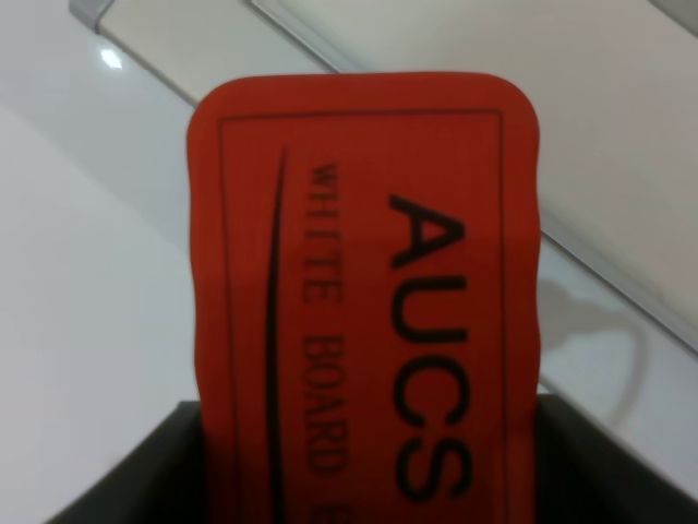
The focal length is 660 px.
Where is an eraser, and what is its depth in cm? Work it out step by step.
Pixel: (364, 306)
Opposite edges: (194, 298), (536, 298)
Apparent size = 536 - 194 = 342 px
Real size ≈ 5.0 cm
Distance = focal length * real size / apparent size = 660 * 5.0 / 342 = 9.6 cm
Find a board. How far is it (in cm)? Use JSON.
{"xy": [67, 274], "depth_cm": 26.5}
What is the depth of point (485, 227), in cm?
9.8
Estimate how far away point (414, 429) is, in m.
0.100
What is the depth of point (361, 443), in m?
0.099
